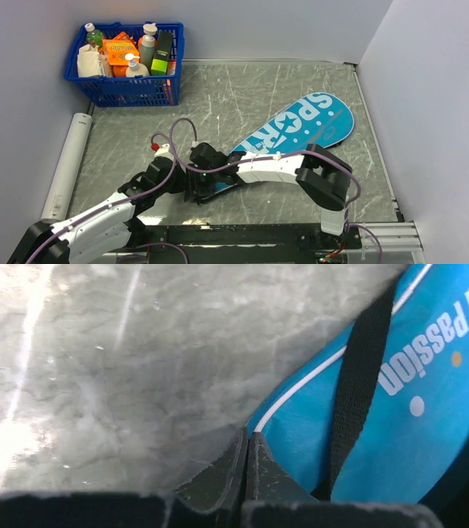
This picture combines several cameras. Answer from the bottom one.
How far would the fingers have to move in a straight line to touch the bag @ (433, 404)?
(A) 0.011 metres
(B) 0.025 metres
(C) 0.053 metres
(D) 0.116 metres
D
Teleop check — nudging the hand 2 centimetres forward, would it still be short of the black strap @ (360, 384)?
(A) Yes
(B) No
A
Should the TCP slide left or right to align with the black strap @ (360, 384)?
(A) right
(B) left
A
